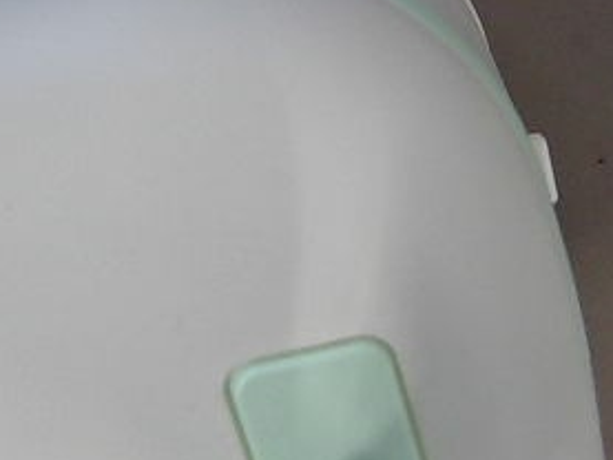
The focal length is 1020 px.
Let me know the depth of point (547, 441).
Maybe 158 millimeters.
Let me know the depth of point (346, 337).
Maybe 147 millimeters.
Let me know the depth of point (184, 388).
Maybe 151 millimeters.
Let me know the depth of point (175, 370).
Maybe 150 millimeters.
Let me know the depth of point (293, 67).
Maybe 140 millimeters.
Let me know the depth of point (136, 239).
Maybe 143 millimeters.
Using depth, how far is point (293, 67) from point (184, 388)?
They're about 49 millimeters apart.
